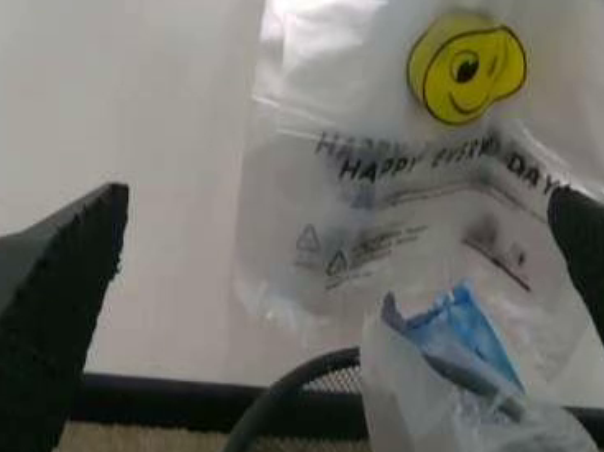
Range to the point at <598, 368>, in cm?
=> 63 cm
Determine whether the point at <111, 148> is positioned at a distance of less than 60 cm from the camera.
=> yes
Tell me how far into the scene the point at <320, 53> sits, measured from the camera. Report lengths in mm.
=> 364 mm
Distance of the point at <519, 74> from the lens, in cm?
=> 42 cm
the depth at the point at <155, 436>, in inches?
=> 22 in
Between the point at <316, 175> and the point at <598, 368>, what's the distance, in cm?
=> 44 cm
